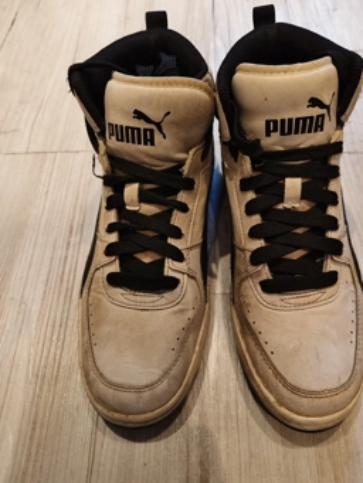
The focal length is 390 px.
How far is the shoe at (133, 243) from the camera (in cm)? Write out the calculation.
Edges: (148, 12), (166, 416)
Physical size across the line of sight ≈ 32.7 cm
Size in pixels = √((166 - 148)² + (416 - 12)²) = 404 px
Depth = focal length × physical size / size in pixels = 390 × 32.7 / 404 = 31.6 cm
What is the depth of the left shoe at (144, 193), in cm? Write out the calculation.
Edges: (146, 13), (162, 417)
Physical size across the line of sight ≈ 32.7 cm
Size in pixels = √((162 - 146)² + (417 - 13)²) = 404 px
Depth = focal length × physical size / size in pixels = 390 × 32.7 / 404 = 31.6 cm
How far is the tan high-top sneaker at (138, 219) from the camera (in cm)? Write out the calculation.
Edges: (146, 13), (162, 417)
Physical size across the line of sight ≈ 32.7 cm
Size in pixels = √((162 - 146)² + (417 - 13)²) = 404 px
Depth = focal length × physical size / size in pixels = 390 × 32.7 / 404 = 31.6 cm
